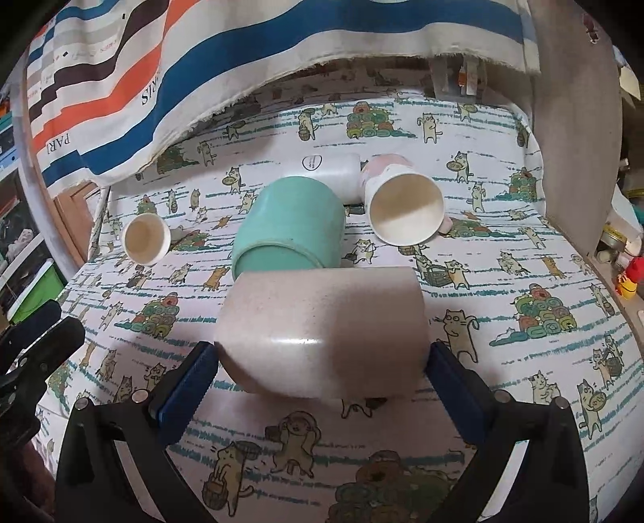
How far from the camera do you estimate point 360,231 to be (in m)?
0.290

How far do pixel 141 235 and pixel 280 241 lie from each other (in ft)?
0.953

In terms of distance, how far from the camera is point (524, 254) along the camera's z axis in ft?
0.713

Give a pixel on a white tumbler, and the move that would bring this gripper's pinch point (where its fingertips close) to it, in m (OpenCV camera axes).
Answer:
(326, 165), offset (0.005, -0.177, 0.177)

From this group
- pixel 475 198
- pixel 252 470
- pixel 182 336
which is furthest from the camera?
pixel 475 198

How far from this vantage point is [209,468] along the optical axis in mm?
110

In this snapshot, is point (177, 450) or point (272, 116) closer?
point (177, 450)

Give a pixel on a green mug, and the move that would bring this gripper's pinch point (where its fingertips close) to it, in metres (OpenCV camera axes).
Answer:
(288, 225), offset (-0.024, -0.067, 0.033)

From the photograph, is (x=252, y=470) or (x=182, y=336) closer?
(x=252, y=470)

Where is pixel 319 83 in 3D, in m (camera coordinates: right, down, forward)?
(-0.006, -0.391, 0.405)

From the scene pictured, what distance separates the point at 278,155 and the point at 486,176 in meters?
0.355

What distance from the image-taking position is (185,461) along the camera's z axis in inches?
4.38

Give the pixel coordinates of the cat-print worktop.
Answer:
(523, 382)

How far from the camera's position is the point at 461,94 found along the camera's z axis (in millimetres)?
268

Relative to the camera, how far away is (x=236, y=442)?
125 mm

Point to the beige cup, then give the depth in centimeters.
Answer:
(322,330), 10.5 centimeters

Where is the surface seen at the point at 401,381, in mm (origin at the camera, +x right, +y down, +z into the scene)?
(39, 54, 109)

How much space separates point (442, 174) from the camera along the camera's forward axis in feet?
1.118

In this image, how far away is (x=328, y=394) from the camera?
119 millimetres

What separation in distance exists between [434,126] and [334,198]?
26.5 centimetres

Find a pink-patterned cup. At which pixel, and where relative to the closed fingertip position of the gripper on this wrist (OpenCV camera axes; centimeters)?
(403, 205), offset (9.1, -11.2, 13.6)

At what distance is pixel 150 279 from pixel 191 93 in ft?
0.871
